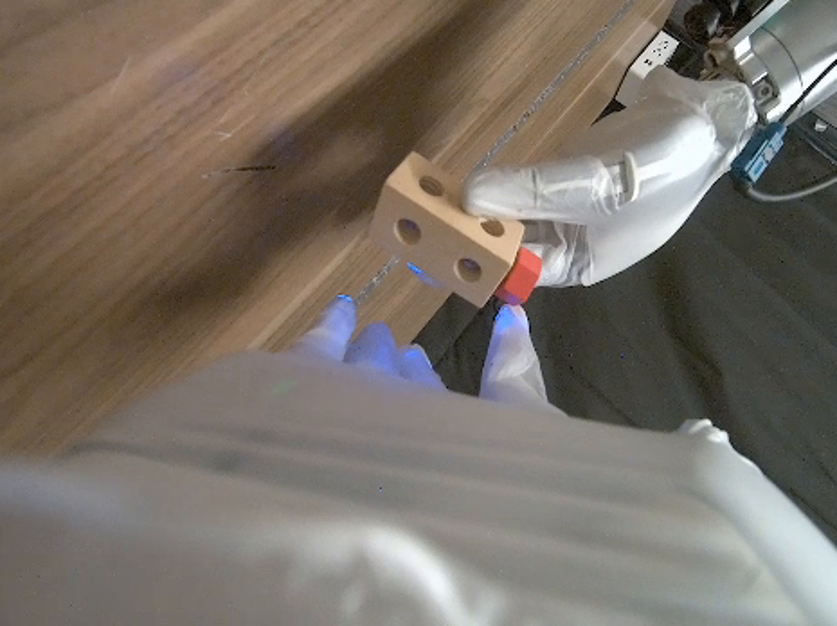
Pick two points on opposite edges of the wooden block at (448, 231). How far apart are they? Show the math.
Actual size ≈ 6.3 cm
Edge pixels: (383, 188), (506, 270)
Size in the image = √((506 - 383)² + (270 - 188)²) = 148 px
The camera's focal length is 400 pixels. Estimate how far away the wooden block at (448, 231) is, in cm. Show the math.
Distance from the camera = focal length · actual size / size in the image = 400 · 6.3 / 148 = 17.0 cm
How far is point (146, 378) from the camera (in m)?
0.225
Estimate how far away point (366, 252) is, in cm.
34.9
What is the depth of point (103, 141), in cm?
14.2
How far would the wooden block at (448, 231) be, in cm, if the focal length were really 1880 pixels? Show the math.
Distance from the camera = focal length · actual size / size in the image = 1880 · 6.3 / 148 = 80.0 cm
